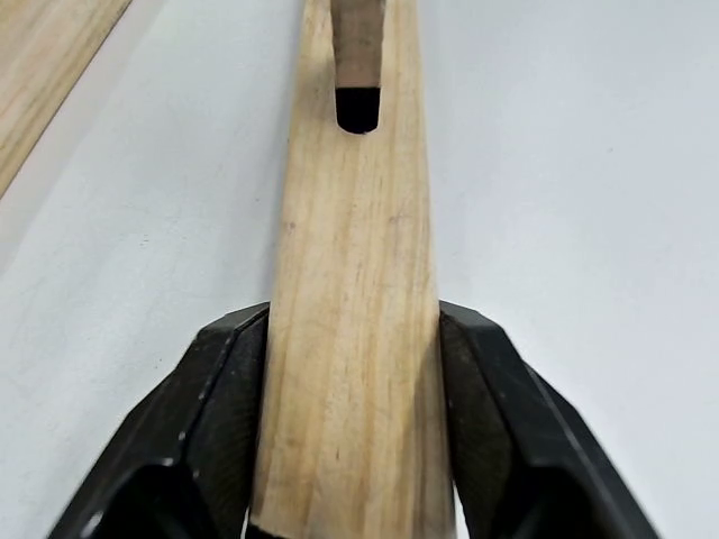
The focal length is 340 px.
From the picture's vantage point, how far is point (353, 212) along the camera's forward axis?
3.57 inches

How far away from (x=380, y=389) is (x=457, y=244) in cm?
4.8

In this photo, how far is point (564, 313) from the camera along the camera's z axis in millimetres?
96

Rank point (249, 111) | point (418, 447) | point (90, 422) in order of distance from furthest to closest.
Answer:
point (249, 111)
point (90, 422)
point (418, 447)

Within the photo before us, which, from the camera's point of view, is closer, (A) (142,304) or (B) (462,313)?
(B) (462,313)

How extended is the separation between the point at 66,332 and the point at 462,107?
14.0cm

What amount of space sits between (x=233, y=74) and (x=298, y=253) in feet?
0.268

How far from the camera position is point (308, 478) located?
0.229 ft

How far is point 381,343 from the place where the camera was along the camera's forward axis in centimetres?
7.9

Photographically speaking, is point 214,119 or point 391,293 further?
point 214,119

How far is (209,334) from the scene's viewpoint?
0.073 meters

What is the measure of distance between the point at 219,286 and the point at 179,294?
13mm

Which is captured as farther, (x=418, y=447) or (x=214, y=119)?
(x=214, y=119)

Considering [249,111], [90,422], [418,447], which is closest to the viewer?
[418,447]

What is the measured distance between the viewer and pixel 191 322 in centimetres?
9.8

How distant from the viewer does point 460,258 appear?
9.7cm

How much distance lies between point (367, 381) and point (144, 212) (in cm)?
9.2

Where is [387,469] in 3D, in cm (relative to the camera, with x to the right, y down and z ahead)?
(0.7, 3.6, 7.0)

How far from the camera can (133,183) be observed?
0.115 meters

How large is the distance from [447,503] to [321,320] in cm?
4.6

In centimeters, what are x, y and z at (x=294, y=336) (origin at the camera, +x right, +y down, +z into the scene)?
(-1.4, 1.1, 8.1)

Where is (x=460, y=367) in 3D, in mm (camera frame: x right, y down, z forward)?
(22, 16, 70)

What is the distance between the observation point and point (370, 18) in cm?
7.8
